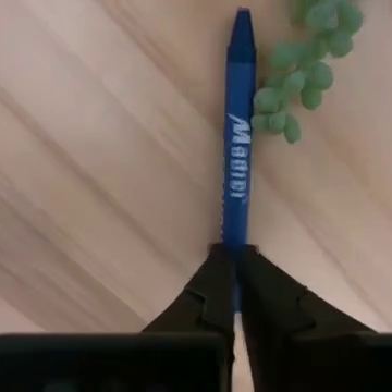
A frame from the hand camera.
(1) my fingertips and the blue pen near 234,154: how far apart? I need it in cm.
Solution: 3.4
